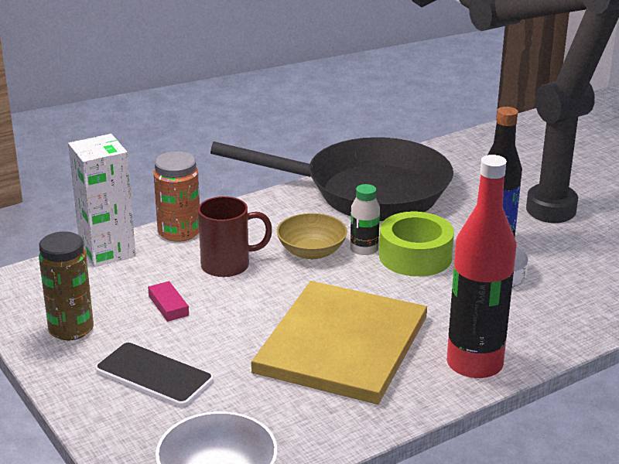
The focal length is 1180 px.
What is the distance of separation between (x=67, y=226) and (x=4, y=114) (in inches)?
15.05

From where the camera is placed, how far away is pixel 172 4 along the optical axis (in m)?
4.31

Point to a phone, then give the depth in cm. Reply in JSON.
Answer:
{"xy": [155, 373], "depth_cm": 154.4}

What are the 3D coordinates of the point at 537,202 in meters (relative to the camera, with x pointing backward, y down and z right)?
(-1.896, -0.048, 0.365)

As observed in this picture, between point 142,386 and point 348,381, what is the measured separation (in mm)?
265

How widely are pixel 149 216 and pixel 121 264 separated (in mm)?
1825

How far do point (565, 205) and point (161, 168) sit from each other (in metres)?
0.64

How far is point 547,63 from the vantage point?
3.37 meters

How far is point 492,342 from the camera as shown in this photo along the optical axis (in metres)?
1.53

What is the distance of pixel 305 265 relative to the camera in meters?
1.79

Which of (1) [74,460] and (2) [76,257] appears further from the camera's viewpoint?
(2) [76,257]

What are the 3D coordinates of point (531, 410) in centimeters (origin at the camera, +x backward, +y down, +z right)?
(-281.4, 42.4, 52.7)

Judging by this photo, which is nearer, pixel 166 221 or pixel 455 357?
pixel 455 357

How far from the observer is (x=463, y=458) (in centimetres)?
266.5

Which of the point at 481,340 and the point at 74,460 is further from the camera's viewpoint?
the point at 481,340

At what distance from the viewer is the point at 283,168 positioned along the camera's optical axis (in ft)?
6.49

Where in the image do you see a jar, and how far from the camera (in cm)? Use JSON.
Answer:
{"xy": [66, 285], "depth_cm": 156.9}

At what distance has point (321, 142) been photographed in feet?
13.28

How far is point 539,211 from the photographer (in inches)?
74.72
